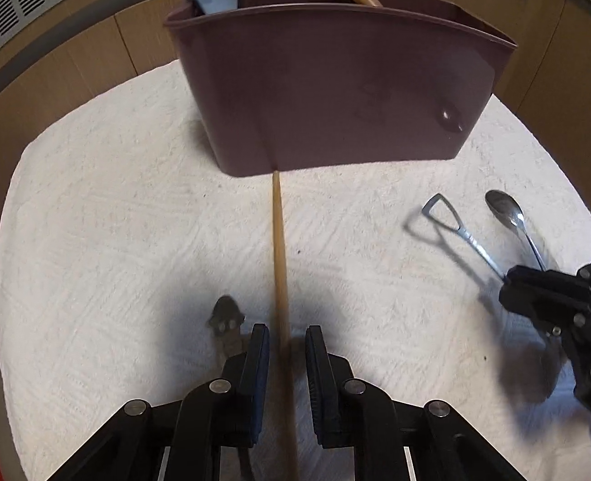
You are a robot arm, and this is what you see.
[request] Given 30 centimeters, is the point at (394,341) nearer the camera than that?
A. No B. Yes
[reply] B
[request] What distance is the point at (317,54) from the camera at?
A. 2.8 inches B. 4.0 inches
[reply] B
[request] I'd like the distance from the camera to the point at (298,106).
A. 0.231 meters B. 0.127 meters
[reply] B
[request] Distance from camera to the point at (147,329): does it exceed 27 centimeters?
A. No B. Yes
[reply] A
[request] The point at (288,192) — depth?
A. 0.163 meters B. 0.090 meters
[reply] A
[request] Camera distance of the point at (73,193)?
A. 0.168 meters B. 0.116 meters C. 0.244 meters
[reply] A
